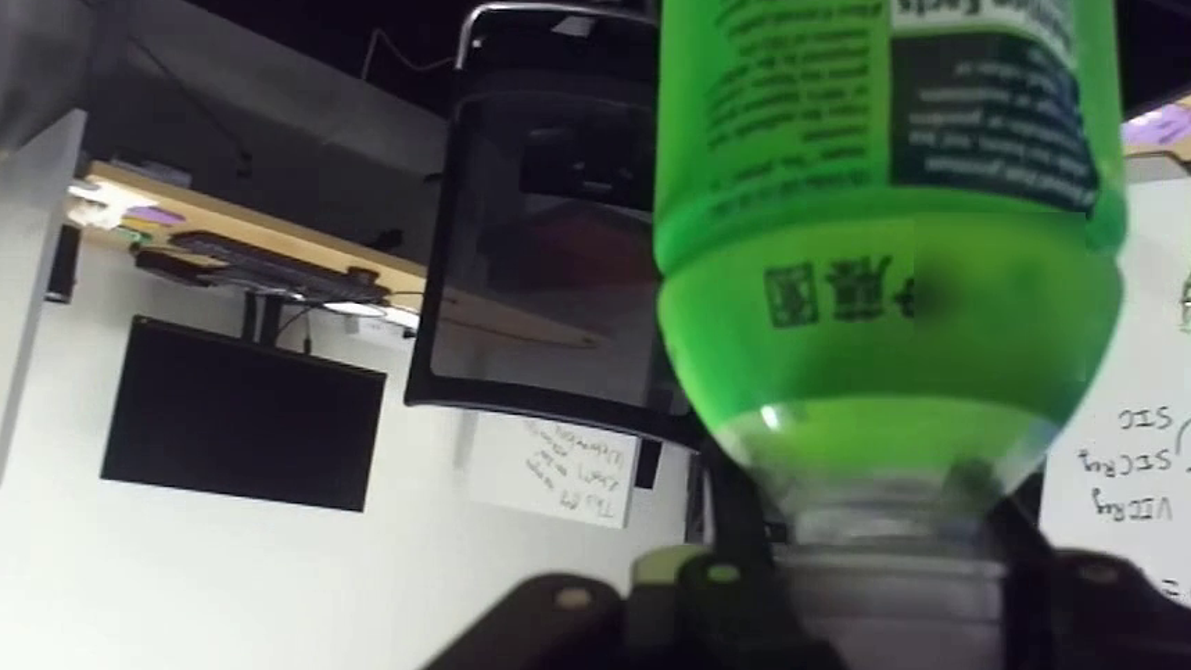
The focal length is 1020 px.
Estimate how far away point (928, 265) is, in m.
0.128
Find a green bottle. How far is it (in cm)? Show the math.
Pixel: (892, 111)
Edge pixels: (656, 221), (1125, 221)
Apparent size = 1125 - 656 = 469 px
Real size ~ 6.5 cm
Depth = focal length * real size / apparent size = 1020 * 6.5 / 469 = 14.1 cm
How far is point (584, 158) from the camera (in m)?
1.824
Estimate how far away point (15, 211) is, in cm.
188.6
